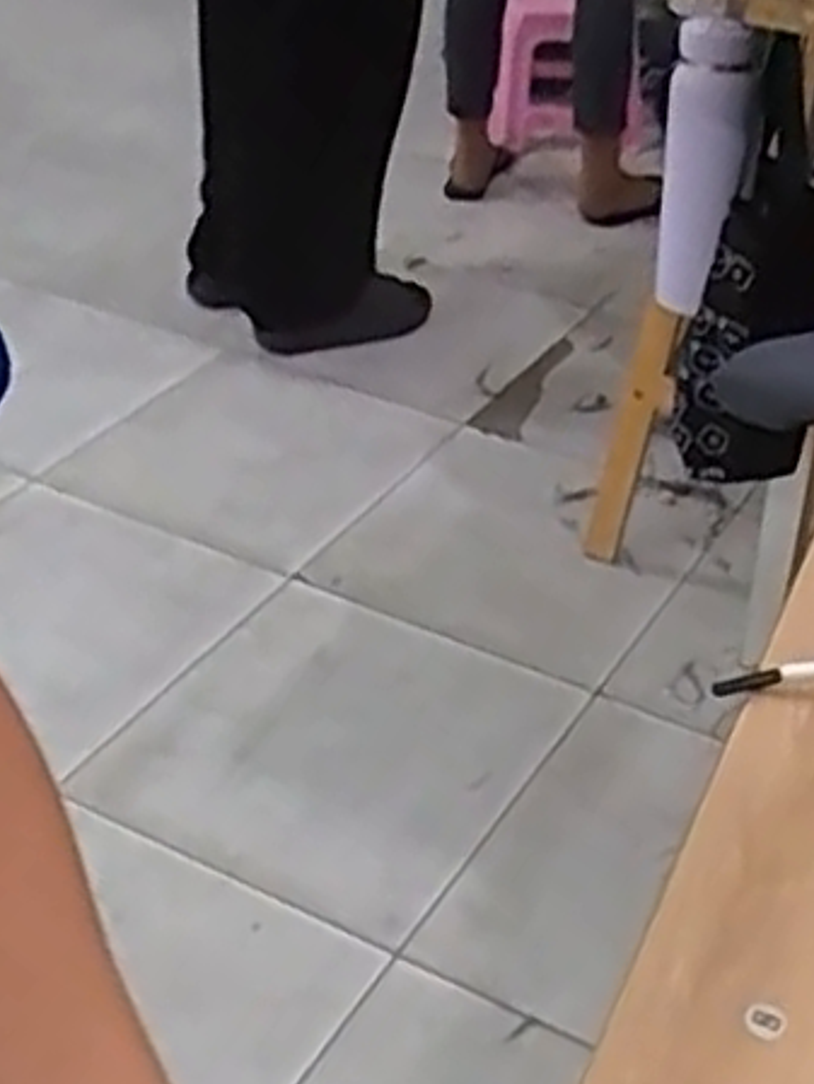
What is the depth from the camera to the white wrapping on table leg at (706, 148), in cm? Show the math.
Opposite edges: (719, 18), (695, 315)
Physical size across the view ≈ 26.0 cm
Size in pixels = √((719 - 695)² + (315 - 18)²) = 298 px
Focal length ≈ 1500 px
Depth = focal length · physical size / size in pixels = 1500 · 26.0 / 298 = 130.9 cm
